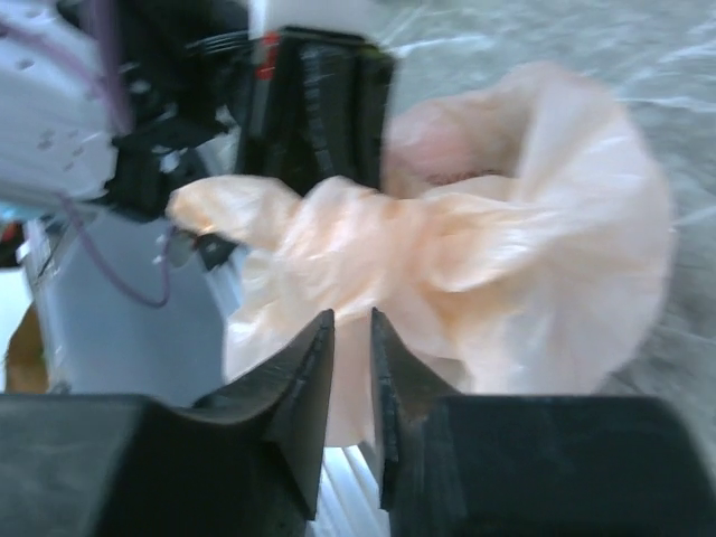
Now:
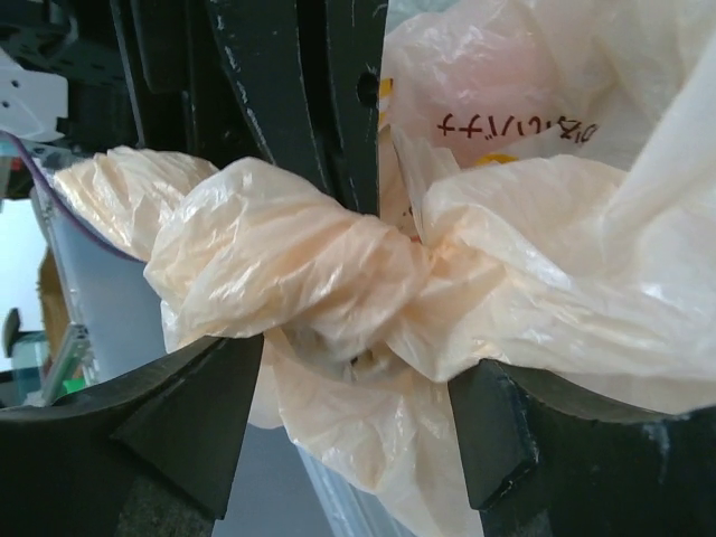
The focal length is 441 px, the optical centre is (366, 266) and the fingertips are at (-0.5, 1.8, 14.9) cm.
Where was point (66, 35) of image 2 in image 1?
[160, 115]
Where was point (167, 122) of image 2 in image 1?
[252, 164]
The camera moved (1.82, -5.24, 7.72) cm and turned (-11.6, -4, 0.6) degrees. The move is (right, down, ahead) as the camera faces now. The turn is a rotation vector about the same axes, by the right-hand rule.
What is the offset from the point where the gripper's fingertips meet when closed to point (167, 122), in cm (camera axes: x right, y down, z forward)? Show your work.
Match in image 1: (252, 164)
Lens distortion: small
Without the rotation = (252, 164) rotated by (11.6, 4, -0.6) degrees = (276, 68)
Disparity in x = 276 - 167 = 109 px
Pixels from centre = 276 - 366 = -90 px
Depth = (focal length × move right - pixels from centre × move ahead) / disparity = (441 × 1.82 - (-90) × 7.72) / 109 = (802.62 - (-694.8)) / 109 = 1497.42 / 109 = 13.7 cm
Right of the camera = (x - centre x) × depth / focal length = (167 - 366) × 13.7 / 441 = -6.2 cm
Down from the camera = (y - centre y) × depth / focal length = (122 - 266) × 13.7 / 441 = -4.5 cm
From the fingertips = (right, down, depth) - fingertips = (-6.2, -4.5, 13.7) - (-0.5, 1.8, 14.9) = (-5.7, -6.3, -1.2) cm
Would the fingertips close on that exact spot? no
